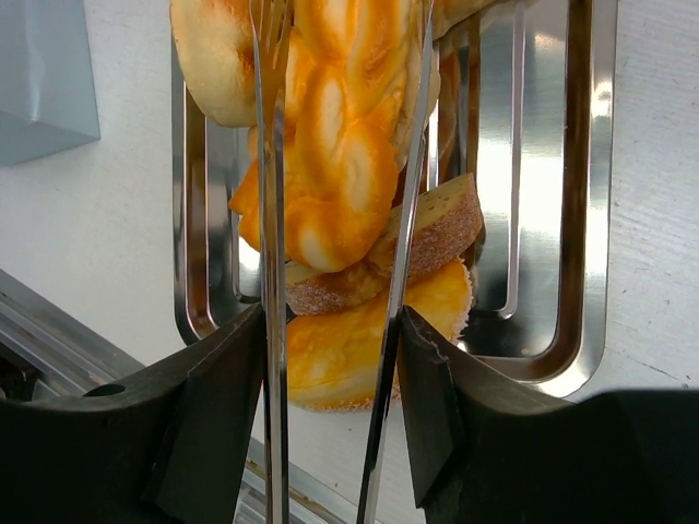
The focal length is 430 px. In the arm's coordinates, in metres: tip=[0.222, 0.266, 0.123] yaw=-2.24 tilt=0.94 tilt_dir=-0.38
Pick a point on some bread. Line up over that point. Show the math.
Bread: at (333, 348)
Spot straight below the gripper: (378, 304)
Offset right in the image ≈ -0.020 m
Offset up in the image ≈ -0.021 m
Image right, in the arm's axes = (cos(yaw), sin(yaw)) = (cos(-2.24), sin(-2.24)) = (-0.620, -0.784)
Image up, in the arm's axes = (-sin(yaw), cos(yaw)) = (0.784, -0.620)
Move = offset right * image right + offset up * image up = -0.020 * (-0.620, -0.784) + (-0.021) * (0.784, -0.620) = (-0.004, 0.029) m
Target = tip + move = (0.222, 0.266) + (-0.004, 0.029) = (0.218, 0.295) m
Length of the move = sqrt((-0.004)^2 + 0.029^2) = 0.029 m
Lined up already (within 0.02 m)? 0.029 >= 0.02, so no
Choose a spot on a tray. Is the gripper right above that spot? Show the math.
Tray: at (532, 130)
Spot straight below the gripper: (378, 304)
Offset right in the image ≈ 0.067 m
Offset up in the image ≈ 0.090 m
Image right, in the arm's axes = (cos(yaw), sin(yaw)) = (cos(-2.24), sin(-2.24)) = (-0.620, -0.784)
Image up, in the arm's axes = (-sin(yaw), cos(yaw)) = (0.784, -0.620)
Move = offset right * image right + offset up * image up = 0.067 * (-0.620, -0.784) + 0.090 * (0.784, -0.620) = (0.029, -0.108) m
Target = tip + move = (0.222, 0.266) + (0.029, -0.108) = (0.251, 0.158) m
Length of the move = sqrt(0.029^2 + (-0.108)^2) = 0.112 m
Lined up (within 0.02 m)? 0.112 >= 0.02, so no
